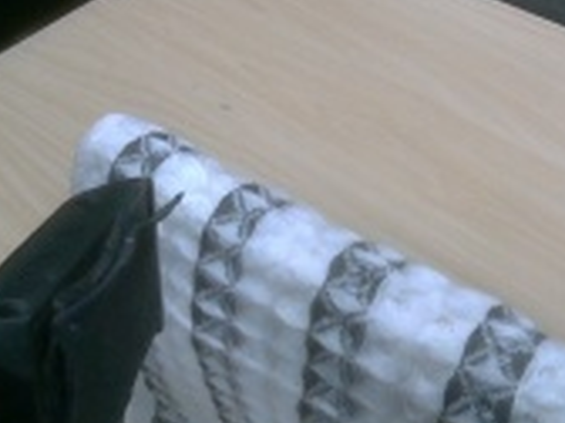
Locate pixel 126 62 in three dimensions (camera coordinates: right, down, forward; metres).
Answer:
(-0.113, -0.109, 0.536)

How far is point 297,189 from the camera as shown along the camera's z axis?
17.19 inches

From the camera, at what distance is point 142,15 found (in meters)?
0.57

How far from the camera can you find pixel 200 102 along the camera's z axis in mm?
497

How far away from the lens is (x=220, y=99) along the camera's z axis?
0.50 m

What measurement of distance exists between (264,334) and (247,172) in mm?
284

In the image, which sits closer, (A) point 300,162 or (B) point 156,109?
(A) point 300,162

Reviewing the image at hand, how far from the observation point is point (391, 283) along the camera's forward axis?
15.3cm

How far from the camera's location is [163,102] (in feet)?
1.65

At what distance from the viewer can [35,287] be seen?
0.07 m

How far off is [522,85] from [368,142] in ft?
0.37

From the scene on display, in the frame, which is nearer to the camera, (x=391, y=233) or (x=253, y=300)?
(x=253, y=300)

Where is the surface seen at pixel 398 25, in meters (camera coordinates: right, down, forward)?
(0.085, -0.136, 0.523)

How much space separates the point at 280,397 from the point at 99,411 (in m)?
0.10

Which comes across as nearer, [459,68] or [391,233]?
[391,233]

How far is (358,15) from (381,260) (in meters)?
0.41

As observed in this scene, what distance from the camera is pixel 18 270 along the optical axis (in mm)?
75
